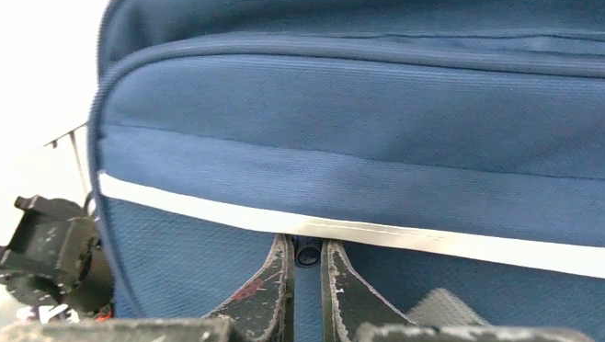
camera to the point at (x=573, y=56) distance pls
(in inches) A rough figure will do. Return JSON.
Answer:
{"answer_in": 4}
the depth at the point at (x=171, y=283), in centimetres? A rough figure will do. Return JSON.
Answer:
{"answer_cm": 16}
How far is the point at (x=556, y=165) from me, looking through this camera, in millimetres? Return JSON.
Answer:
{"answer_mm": 107}
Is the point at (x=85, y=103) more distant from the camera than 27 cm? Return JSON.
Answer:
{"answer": true}
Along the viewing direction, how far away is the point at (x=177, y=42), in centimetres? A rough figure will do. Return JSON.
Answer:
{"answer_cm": 13}
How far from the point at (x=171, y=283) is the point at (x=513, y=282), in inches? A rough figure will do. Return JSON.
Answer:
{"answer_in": 5}
